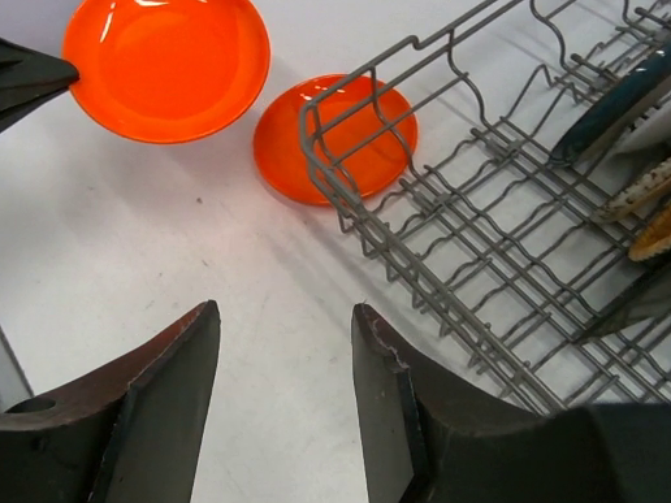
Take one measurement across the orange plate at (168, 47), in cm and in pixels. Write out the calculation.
True size: about 14.1 cm
Edge pixels: (80, 76), (264, 30)
Apparent size = sqrt((264 - 80)^2 + (76 - 30)^2) = 190 px
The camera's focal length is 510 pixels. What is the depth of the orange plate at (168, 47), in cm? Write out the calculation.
Distance from the camera = focal length * true size / apparent size = 510 * 14.1 / 190 = 37.8 cm
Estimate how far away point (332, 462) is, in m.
0.355
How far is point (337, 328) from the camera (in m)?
0.400
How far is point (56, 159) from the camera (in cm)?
53.8
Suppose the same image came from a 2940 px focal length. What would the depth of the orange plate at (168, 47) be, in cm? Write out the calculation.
Distance from the camera = focal length * true size / apparent size = 2940 * 14.1 / 190 = 218.2 cm
